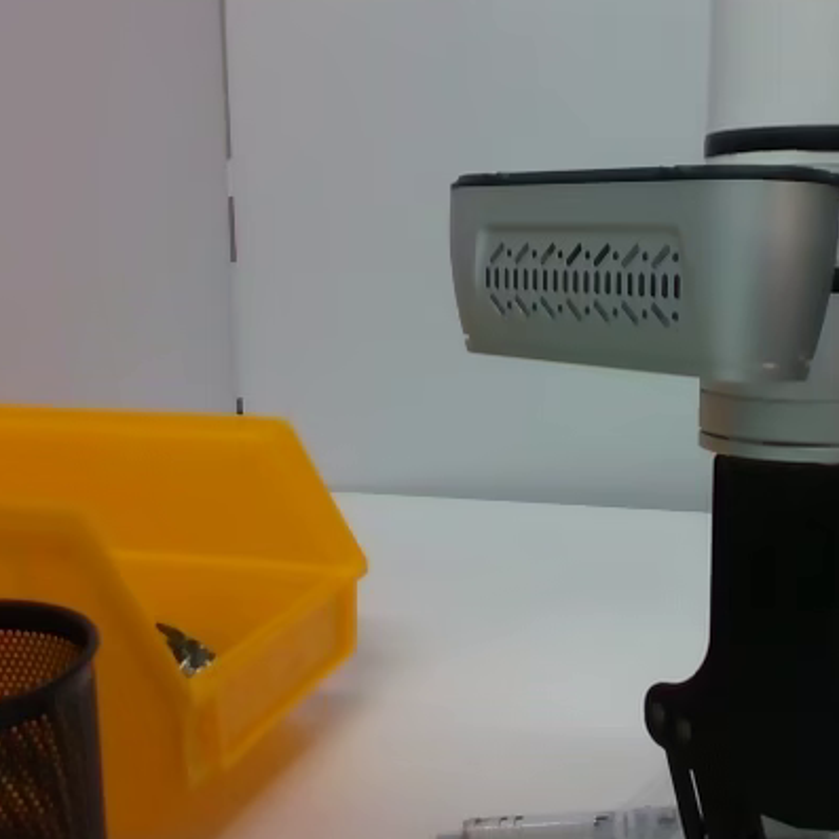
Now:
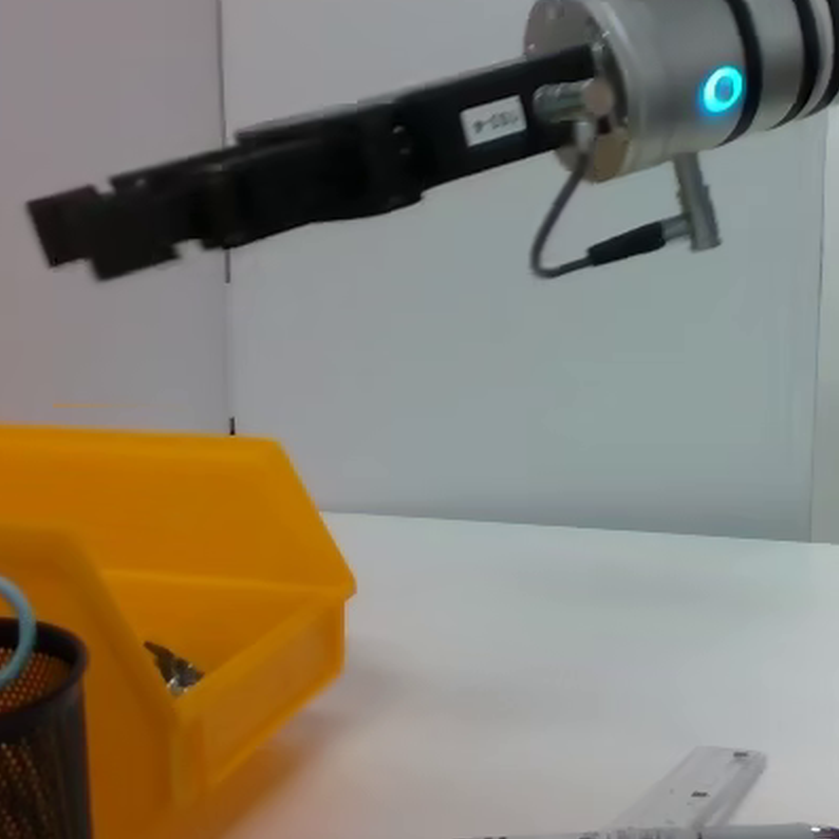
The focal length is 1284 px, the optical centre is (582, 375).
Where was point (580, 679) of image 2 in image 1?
[592, 657]
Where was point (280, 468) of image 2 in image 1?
[289, 447]
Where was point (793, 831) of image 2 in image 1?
hidden
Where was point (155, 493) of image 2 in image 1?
[164, 473]
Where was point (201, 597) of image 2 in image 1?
[212, 577]
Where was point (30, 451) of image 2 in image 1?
[38, 431]
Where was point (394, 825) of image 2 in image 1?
[408, 804]
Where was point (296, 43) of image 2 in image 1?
[300, 18]
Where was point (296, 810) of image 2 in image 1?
[310, 790]
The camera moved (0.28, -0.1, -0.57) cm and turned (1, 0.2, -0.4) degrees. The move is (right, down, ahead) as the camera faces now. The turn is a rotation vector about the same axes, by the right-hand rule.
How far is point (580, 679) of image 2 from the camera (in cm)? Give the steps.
Same point in image 1: (592, 657)
Lens distortion: small
With the camera's turn undone = (592, 657) rotated by (-1, -0.2, 0.4) degrees = (585, 681)
Shift in x = 585 - 580 = 5 px, too small to triangulate
Depth by eye ~ 59.2 cm
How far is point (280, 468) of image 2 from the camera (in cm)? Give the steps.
Same point in image 1: (289, 447)
Lens distortion: small
With the camera's turn undone = (289, 447) rotated by (-1, -0.2, 0.4) degrees = (283, 468)
Shift in x = 283 - 280 = 3 px, too small to triangulate
Depth by eye ~ 52.6 cm
